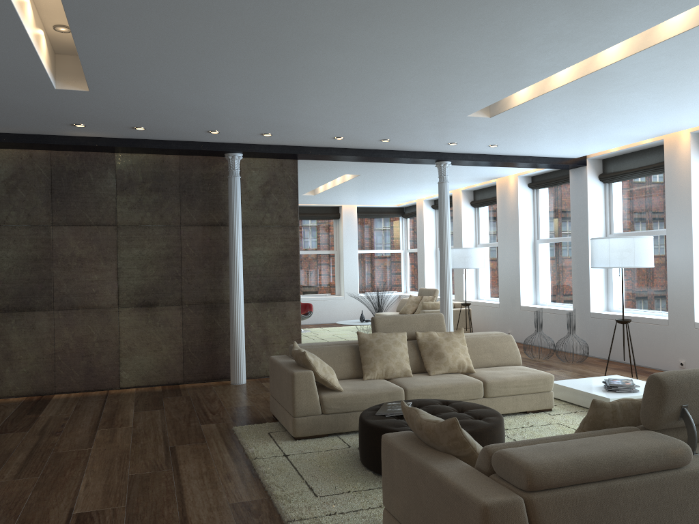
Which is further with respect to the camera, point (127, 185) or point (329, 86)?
point (127, 185)

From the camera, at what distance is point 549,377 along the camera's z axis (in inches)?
227

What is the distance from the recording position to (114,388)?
738 cm

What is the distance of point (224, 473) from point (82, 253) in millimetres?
4115

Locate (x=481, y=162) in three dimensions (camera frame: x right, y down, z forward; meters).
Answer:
(1.88, -1.43, 8.63)

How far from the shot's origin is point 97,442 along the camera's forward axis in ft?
16.8

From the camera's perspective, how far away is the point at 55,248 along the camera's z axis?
7.20 meters

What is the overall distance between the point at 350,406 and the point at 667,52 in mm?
3702

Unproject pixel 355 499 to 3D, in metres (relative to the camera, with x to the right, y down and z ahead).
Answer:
(0.04, 1.45, 3.71)

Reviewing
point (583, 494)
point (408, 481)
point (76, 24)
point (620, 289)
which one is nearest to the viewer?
point (583, 494)

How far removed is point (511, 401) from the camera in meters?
5.64

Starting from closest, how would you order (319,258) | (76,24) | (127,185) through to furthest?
(76,24)
(127,185)
(319,258)

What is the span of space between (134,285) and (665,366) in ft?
22.4

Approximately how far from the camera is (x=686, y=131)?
7.47 m

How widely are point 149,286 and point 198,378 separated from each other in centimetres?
131

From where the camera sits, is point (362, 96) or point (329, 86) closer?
point (329, 86)

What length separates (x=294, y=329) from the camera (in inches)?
319

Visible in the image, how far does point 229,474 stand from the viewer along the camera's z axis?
168 inches

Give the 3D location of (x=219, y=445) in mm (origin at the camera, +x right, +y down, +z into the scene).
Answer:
(-1069, 1507, 4977)

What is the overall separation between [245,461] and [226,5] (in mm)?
3163

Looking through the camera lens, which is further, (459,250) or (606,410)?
(459,250)

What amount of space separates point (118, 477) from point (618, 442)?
3.34 meters

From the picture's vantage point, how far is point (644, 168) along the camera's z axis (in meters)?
8.34
